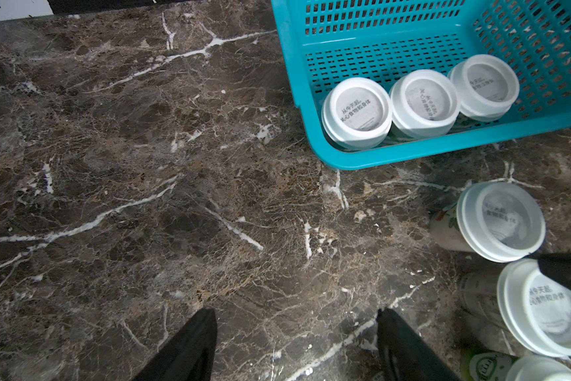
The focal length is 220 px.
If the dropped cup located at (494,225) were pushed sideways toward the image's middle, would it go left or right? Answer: left
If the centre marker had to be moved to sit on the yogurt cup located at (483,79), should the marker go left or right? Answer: right
